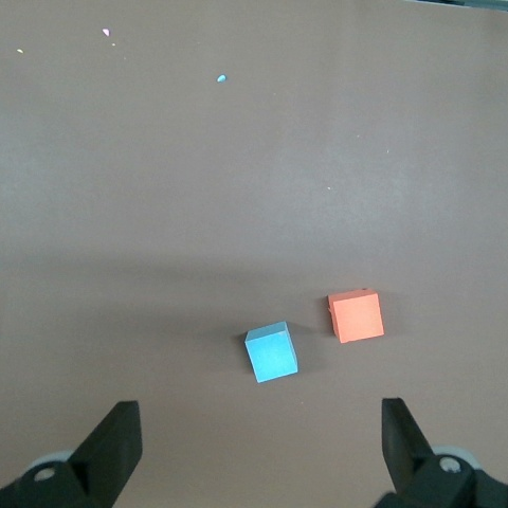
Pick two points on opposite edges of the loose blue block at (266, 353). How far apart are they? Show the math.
Real span ≈ 6.1 cm
Opposite edges: (249, 358), (292, 346)
Apparent span = √((292 - 249)² + (358 - 346)²) = 45 px
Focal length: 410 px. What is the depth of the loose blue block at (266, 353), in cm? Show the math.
Distance = focal length × real span / apparent span = 410 × 6.1 / 45 = 55.6 cm
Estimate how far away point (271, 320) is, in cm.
61.6
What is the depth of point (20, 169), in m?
0.592
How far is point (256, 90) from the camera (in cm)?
59.1
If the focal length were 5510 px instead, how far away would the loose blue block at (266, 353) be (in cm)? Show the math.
Distance = focal length × real span / apparent span = 5510 × 6.1 / 45 = 746.9 cm
